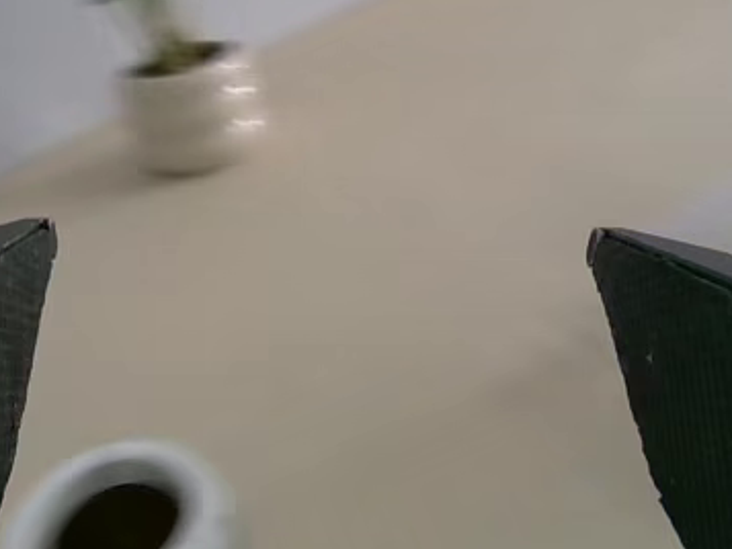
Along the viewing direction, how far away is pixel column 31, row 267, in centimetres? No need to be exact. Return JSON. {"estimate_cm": 9}
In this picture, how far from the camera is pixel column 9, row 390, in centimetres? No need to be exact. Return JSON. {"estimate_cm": 8}
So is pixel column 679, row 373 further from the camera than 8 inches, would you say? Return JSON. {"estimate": false}
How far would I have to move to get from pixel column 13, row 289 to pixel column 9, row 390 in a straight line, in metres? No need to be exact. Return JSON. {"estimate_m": 0.01}
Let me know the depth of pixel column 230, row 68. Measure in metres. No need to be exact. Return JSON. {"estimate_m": 0.60}
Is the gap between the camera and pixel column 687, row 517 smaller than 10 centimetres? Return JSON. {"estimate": true}
